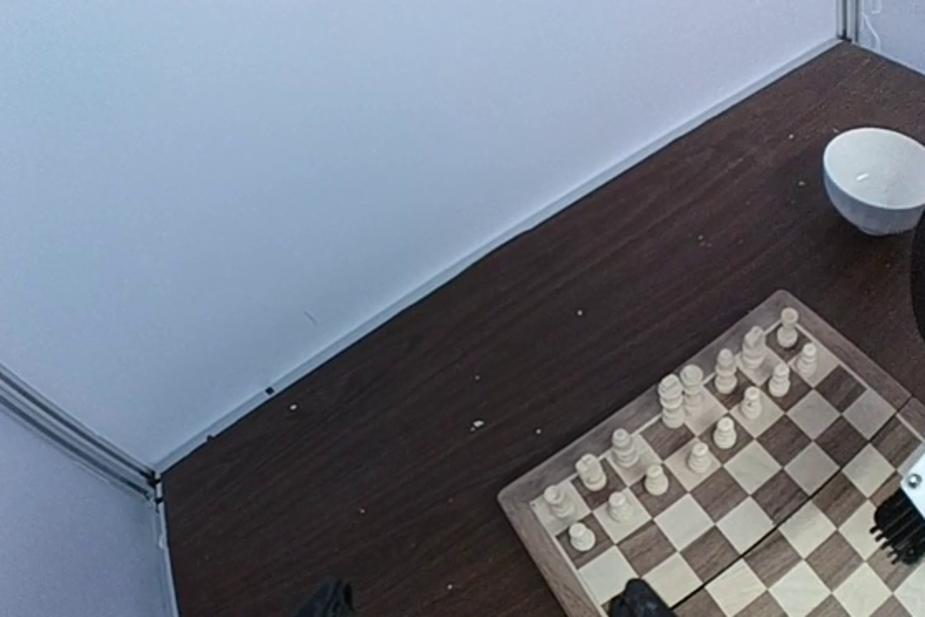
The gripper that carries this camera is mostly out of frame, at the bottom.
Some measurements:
Estimate the camera's range to the board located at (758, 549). Report lengths in centimeters.

30.7 cm, roughly.

am i left of the board

yep

